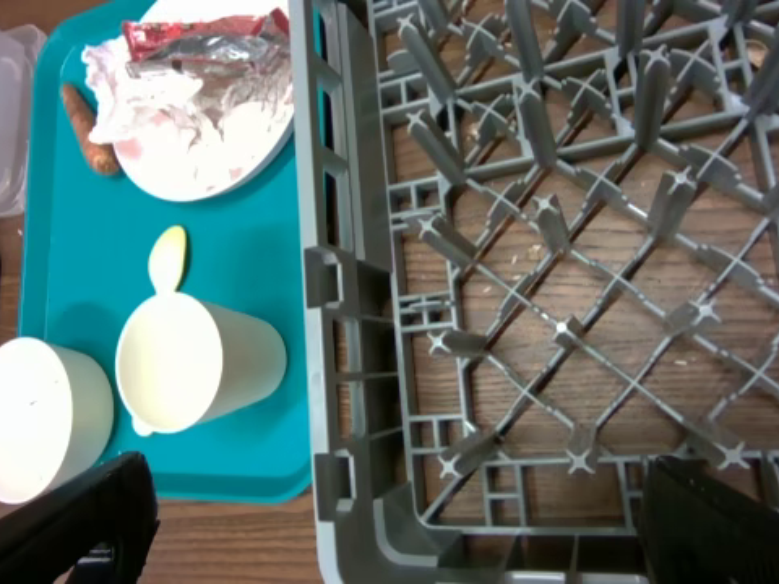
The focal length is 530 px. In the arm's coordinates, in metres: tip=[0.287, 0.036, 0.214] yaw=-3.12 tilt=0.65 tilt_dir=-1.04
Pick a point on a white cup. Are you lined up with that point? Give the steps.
White cup: pixel (38, 422)
Where the gripper would land, going straight down: (528, 399)
Error right in the image: about -0.383 m
Error up in the image: about -0.032 m
Image right, in the arm's axes = (cos(yaw), sin(yaw)) = (cos(-3.12), sin(-3.12)) = (-1.000, -0.022)
Image up, in the arm's axes = (-sin(yaw), cos(yaw)) = (0.022, -1.000)
Move = error right * image right + error up * image up = -0.383 * (-1.000, -0.022) + (-0.032) * (0.022, -1.000) = (0.382, 0.040) m
New position = tip + move = (0.287, 0.036) + (0.382, 0.040) = (0.669, 0.076) m
Length of the move = sqrt(0.382^2 + 0.040^2) = 0.384 m
Lined up (within 0.02 m)? 0.384 >= 0.02, so no
